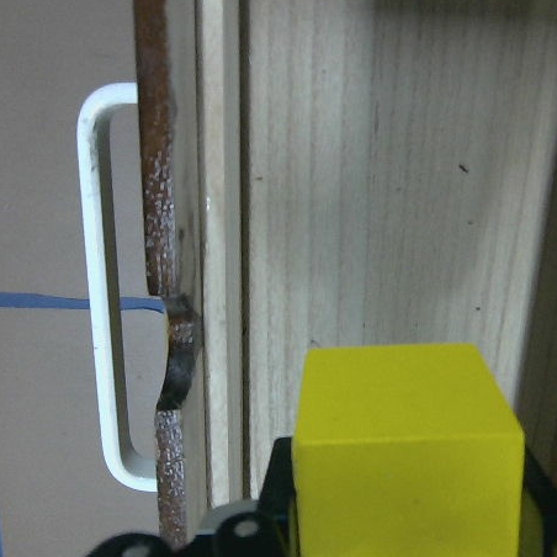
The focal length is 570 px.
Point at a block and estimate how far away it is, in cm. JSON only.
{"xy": [407, 452], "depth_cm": 12.1}
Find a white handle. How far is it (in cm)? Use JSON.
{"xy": [133, 470], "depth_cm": 24.4}
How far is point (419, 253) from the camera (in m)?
0.255
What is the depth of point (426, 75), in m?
0.235
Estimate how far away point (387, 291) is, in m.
0.259
